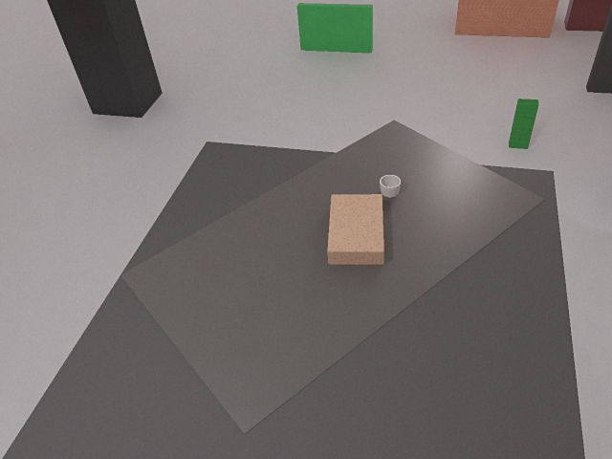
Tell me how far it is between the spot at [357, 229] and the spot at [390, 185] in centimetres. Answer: Approximately 17.0 centimeters
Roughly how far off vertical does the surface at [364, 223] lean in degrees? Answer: Approximately 90 deg
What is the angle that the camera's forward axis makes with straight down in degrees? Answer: Approximately 46 deg
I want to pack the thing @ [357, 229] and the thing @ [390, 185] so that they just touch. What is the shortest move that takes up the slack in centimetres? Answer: Approximately 2.8 centimeters
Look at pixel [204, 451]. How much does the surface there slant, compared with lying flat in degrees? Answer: Approximately 0 deg
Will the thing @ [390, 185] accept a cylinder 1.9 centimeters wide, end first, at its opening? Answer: Yes
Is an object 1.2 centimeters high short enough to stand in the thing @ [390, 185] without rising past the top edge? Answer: Yes
